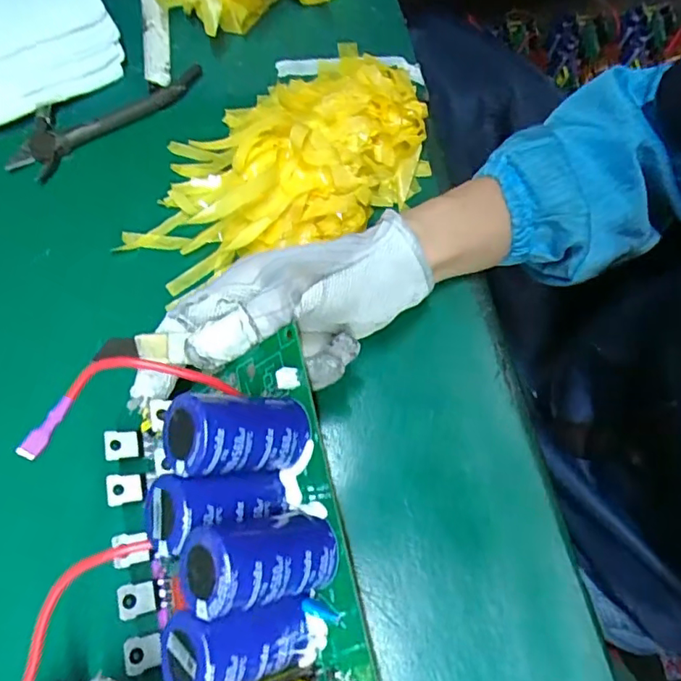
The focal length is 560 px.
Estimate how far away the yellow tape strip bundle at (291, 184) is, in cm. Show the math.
Opposite edges: (117, 250), (415, 79)
Physical span ~ 23.1 cm
Apparent span = sqrt((415 - 117)**2 + (250 - 79)**2) = 344 px
Depth = focal length * physical span / apparent span = 560 * 23.1 / 344 = 37.6 cm
